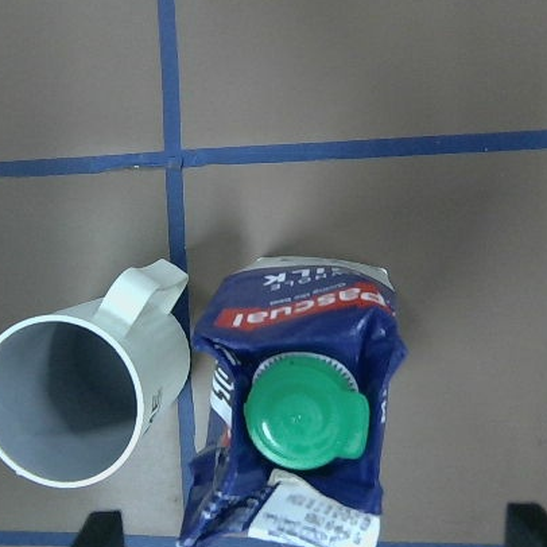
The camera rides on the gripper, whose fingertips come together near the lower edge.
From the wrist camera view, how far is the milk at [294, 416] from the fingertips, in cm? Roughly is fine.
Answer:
3 centimeters
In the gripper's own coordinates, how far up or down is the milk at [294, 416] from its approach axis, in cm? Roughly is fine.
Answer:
up: 2 centimeters
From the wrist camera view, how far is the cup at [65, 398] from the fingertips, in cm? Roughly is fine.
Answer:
24 centimeters
